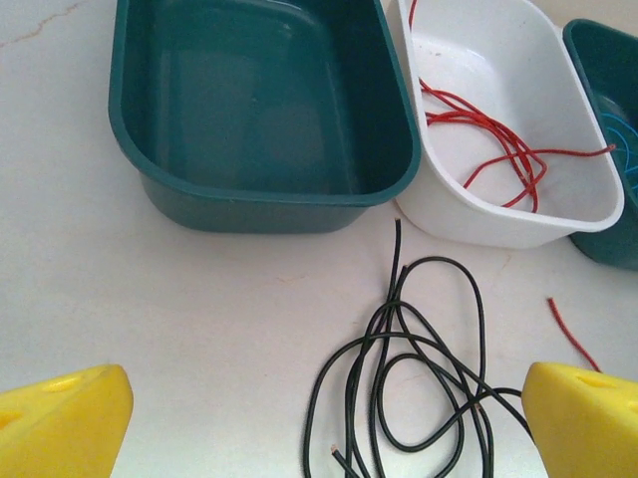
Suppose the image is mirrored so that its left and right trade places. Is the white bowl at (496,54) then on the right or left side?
Left

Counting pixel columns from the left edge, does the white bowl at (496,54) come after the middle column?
Yes

